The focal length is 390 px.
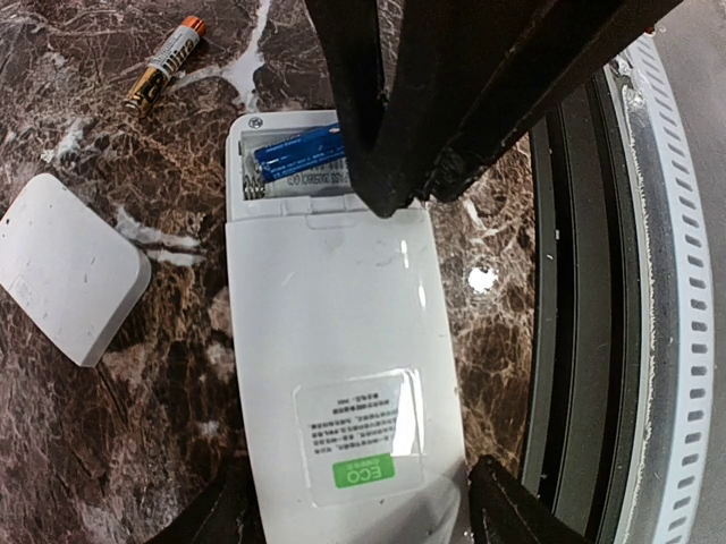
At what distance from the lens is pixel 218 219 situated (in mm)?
109

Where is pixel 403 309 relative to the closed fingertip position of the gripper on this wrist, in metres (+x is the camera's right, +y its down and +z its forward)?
(0.010, -0.045, 0.003)

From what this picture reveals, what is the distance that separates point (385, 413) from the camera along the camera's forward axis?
89 mm

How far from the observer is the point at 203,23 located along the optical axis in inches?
4.51

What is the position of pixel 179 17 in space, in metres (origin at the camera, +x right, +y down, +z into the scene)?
(-0.069, -0.102, 0.122)

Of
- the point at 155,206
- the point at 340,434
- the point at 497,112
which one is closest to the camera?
the point at 497,112

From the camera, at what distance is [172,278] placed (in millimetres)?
104

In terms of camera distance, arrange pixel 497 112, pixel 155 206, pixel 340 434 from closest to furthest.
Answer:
1. pixel 497 112
2. pixel 340 434
3. pixel 155 206

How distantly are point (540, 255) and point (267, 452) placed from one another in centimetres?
10.9

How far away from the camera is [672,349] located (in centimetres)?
13.0

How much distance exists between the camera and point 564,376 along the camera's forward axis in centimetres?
12.1

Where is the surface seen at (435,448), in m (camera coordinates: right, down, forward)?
(0.020, 0.044, 0.089)

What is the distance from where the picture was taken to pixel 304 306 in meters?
0.09

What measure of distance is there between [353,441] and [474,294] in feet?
0.20

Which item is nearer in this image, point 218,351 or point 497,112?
point 497,112

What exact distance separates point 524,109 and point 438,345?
59mm

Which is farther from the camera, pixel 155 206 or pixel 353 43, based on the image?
pixel 155 206

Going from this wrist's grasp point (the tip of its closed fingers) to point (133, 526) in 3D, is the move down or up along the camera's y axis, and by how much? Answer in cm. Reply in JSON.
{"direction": "down", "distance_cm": 2.1}

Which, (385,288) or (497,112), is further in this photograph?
(385,288)

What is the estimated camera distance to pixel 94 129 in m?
0.11

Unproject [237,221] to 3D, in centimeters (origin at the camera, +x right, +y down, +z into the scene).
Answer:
(-2.9, -1.3, 9.4)

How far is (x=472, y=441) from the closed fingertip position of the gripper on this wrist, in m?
0.04

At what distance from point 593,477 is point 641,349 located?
0.06 meters

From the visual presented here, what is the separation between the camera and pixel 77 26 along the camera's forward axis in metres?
0.11

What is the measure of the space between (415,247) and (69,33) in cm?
16.7

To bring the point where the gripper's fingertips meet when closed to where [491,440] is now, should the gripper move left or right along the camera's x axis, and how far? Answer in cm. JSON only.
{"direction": "right", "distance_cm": 4.2}

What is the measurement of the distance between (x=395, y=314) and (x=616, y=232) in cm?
11.4
